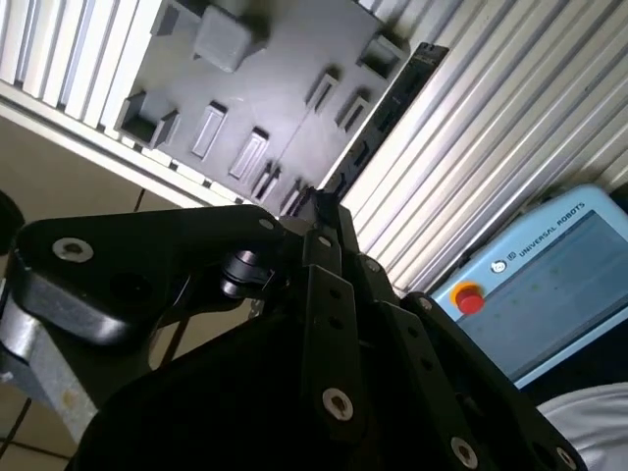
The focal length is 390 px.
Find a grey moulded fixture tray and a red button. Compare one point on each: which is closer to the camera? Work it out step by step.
Grey moulded fixture tray: pixel (273, 82), depth ~ 36.7 cm
Red button: pixel (469, 301), depth ~ 42.9 cm
Depths: 36.7 < 42.9
Closer to the camera: grey moulded fixture tray
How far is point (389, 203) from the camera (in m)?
0.44
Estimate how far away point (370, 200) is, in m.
0.44
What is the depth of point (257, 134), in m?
0.38
